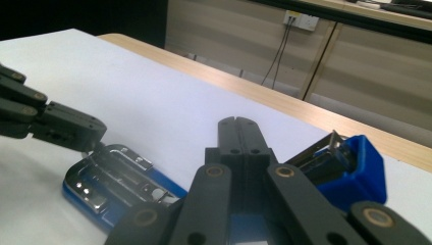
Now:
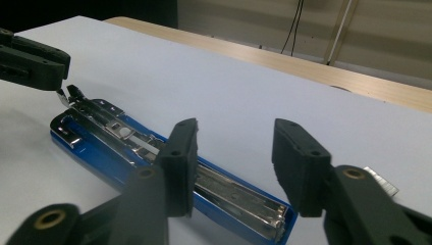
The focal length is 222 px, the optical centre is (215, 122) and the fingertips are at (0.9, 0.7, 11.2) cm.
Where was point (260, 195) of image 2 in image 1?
out of view
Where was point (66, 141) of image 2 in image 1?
[88, 204]
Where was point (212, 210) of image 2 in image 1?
out of view
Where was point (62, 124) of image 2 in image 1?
[79, 177]
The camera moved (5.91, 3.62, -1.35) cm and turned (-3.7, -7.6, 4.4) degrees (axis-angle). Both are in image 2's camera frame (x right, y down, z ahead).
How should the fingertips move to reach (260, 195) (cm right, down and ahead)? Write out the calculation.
Match in image 1: out of view, so can't triangulate
Depth by eye ≈ 11.8 cm
Right of the camera = (x − centre x) × depth ÷ focal length = (260 − 215) × 11.8 ÷ 222 = 2.4 cm
Down from the camera = (y − centre y) × depth ÷ focal length = (195 − 122) × 11.8 ÷ 222 = 3.9 cm
From the fingertips = (right, down, depth) − fingertips = (2.4, 3.9, 11.8) − (0.9, 0.7, 11.2) = (1.5, 3.2, 0.6) cm
Between the fingers? no
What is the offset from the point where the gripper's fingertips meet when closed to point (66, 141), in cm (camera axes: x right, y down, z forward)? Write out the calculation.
Match in image 1: (88, 204)
Lens distortion: small
With the camera's turn undone = (88, 204) rotated by (3.7, 7.6, -4.4) degrees = (132, 191)
Parallax in x = 132 − 66 = 66 px
Pixels from centre = 132 − 215 = -83 px
Depth = (focal length × move right − pixels from centre × move ahead) ÷ parallax = (222 × 5.91 − (-83) × (-1.35)) ÷ 66 = (1312.02 − 112.05) ÷ 66 = 1199.97 ÷ 66 = 18.2 cm
Right of the camera = (x − centre x) × depth ÷ focal length = (66 − 215) × 18.2 ÷ 222 = -12.2 cm
Down from the camera = (y − centre y) × depth ÷ focal length = (141 − 122) × 18.2 ÷ 222 = 1.6 cm
From the fingertips = (right, down, depth) − fingertips = (-12.2, 1.6, 18.2) − (0.9, 0.7, 11.2) = (-13.1, 0.9, 7.0) cm
Between the fingers? no
